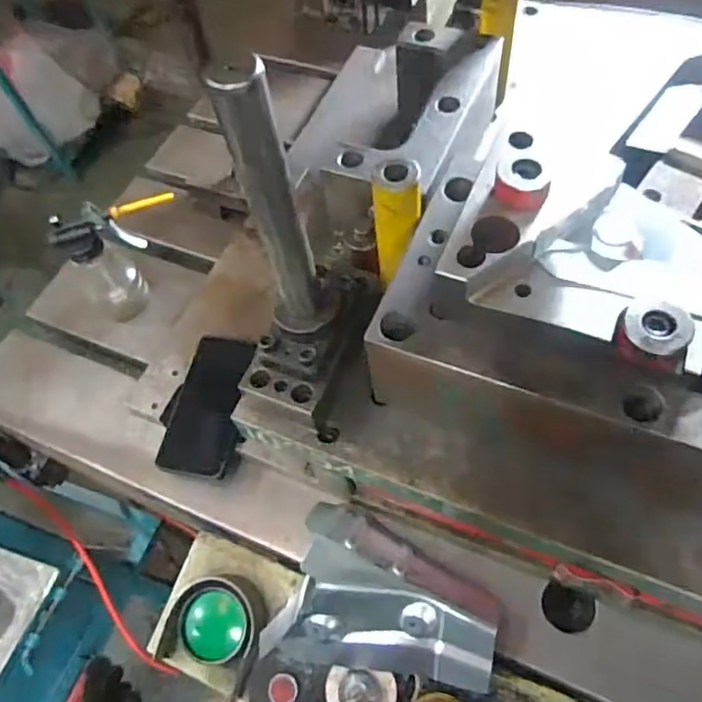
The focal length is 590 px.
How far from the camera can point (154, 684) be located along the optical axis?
116.7 centimetres

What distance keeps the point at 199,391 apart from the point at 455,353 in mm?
339

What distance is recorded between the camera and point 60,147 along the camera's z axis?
2.547 m

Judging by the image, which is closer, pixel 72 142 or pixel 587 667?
pixel 587 667

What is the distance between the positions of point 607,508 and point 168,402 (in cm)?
47.7

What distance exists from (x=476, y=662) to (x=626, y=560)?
17.3cm

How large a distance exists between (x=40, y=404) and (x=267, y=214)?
1.621ft

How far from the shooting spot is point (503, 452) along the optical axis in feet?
1.577

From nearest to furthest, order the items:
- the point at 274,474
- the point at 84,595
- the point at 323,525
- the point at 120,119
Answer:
the point at 323,525 < the point at 274,474 < the point at 84,595 < the point at 120,119

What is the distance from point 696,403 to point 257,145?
0.329 m

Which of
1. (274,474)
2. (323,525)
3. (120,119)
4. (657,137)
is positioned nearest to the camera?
(323,525)

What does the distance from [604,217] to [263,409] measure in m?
0.325

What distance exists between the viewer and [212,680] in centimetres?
56.2

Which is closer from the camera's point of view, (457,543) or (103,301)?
(457,543)

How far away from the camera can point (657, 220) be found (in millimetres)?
445

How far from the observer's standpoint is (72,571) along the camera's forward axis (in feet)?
2.798

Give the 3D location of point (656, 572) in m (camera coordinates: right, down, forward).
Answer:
(0.231, 0.167, 0.430)

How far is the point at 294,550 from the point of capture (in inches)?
24.19

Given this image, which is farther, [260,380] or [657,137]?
[657,137]

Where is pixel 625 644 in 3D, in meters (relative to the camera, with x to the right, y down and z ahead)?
(0.258, 0.277, 0.535)

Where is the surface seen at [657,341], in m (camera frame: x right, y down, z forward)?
(0.198, -0.006, 0.373)

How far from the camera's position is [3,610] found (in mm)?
1021

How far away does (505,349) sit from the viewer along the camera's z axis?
0.437 metres
